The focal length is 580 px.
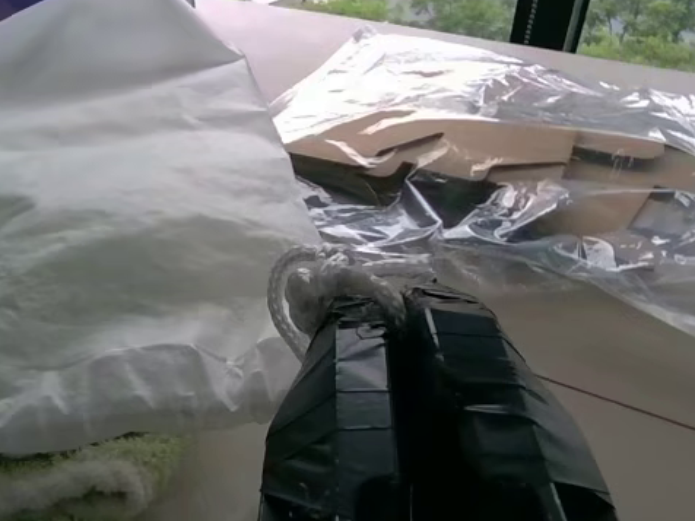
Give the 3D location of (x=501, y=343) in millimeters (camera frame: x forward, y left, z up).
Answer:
(73, -19, -10)

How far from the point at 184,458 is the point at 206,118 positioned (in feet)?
0.354

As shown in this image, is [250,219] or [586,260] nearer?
[250,219]

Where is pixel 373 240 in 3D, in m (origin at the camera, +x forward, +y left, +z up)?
(0.225, -0.010, 0.008)

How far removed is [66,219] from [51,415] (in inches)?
1.88

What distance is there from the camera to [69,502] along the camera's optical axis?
0.118m

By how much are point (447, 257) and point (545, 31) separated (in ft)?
2.111

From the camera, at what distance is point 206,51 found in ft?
0.766

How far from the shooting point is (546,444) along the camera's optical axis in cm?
6.1

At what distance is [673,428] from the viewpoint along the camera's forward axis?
173 mm

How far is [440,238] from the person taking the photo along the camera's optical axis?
0.740 feet

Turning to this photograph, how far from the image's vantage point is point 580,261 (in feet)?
0.698

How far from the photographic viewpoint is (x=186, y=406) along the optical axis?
101 mm

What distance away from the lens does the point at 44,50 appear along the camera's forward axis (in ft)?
0.727

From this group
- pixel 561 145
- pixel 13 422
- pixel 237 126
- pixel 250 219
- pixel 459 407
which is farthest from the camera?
pixel 561 145

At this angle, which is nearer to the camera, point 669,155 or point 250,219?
point 250,219

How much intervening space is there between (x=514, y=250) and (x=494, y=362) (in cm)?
15.5

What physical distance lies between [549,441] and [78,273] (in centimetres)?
9.4

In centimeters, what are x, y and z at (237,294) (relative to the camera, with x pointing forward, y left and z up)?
(12.2, 2.3, -0.7)

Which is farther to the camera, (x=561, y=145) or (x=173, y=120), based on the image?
(x=561, y=145)

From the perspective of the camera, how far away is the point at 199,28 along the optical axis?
24.0 centimetres

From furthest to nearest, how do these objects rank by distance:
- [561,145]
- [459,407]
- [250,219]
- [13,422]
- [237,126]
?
[561,145]
[237,126]
[250,219]
[13,422]
[459,407]

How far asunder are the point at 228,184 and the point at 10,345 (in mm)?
65
